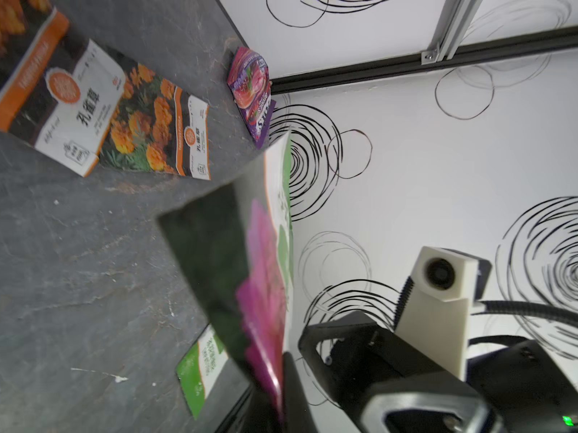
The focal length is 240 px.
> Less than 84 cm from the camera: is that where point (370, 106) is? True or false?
True.
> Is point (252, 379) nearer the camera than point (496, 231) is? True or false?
True.
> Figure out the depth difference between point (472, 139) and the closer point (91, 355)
37.1 cm.
